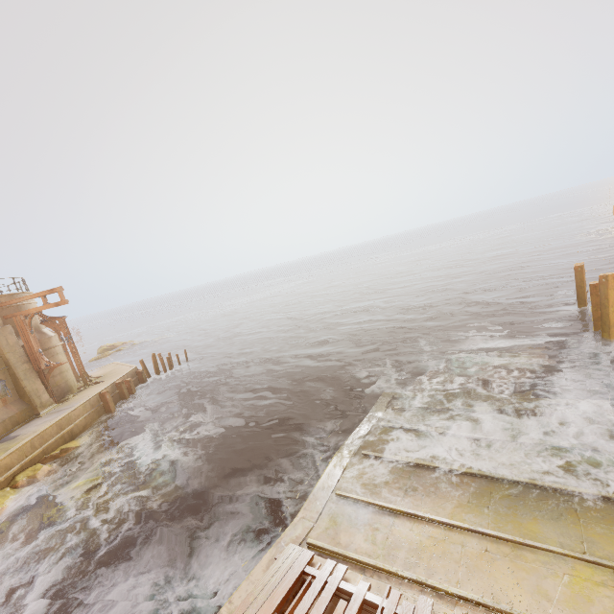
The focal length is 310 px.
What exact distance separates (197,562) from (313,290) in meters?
56.4

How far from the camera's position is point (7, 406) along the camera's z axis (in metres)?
16.1

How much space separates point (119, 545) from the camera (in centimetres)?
914

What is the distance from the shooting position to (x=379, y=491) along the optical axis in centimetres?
790

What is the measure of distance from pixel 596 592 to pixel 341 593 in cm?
404

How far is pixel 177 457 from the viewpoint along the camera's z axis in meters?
13.1

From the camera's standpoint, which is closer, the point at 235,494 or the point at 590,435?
the point at 590,435

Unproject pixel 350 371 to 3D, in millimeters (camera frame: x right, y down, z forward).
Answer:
(2586, 3836, 18188)

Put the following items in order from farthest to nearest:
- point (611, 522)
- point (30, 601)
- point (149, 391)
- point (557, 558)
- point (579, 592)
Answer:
point (149, 391), point (30, 601), point (611, 522), point (557, 558), point (579, 592)

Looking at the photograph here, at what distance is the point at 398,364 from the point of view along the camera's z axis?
17516 mm

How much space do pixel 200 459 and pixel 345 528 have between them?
7781 millimetres

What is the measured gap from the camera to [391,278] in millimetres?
50688

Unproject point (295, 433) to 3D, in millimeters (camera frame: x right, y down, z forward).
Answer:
(-521, 5480, 13336)

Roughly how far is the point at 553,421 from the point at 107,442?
2061 centimetres

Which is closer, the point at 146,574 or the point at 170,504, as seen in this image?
the point at 146,574

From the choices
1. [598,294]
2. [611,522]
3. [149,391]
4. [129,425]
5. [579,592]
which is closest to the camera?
[579,592]

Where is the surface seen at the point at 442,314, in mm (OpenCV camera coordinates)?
(10868, 576, 24578)

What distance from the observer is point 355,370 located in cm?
1816

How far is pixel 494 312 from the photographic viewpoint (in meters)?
21.9

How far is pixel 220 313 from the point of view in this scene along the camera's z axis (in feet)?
217

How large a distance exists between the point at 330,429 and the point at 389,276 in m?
44.0

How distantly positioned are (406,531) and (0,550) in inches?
496
